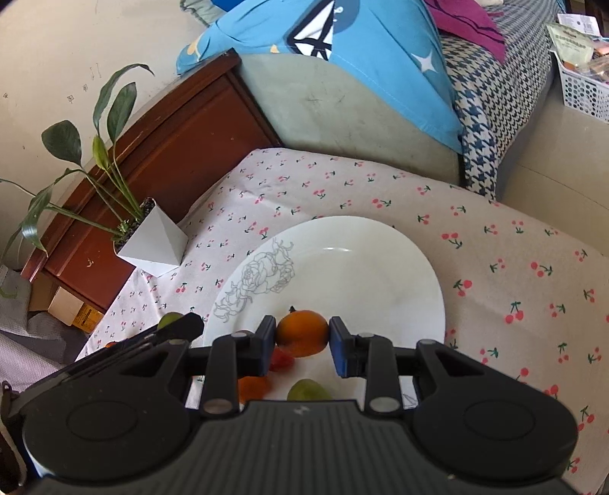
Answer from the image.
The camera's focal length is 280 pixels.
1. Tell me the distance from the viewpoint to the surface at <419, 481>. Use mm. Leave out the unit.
33
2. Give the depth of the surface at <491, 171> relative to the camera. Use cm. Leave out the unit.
30.4
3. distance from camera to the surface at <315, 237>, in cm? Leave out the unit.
25.9
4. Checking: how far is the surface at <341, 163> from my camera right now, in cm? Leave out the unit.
32.3
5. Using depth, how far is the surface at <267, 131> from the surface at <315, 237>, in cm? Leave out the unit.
31.0
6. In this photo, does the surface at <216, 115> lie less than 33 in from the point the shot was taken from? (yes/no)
yes
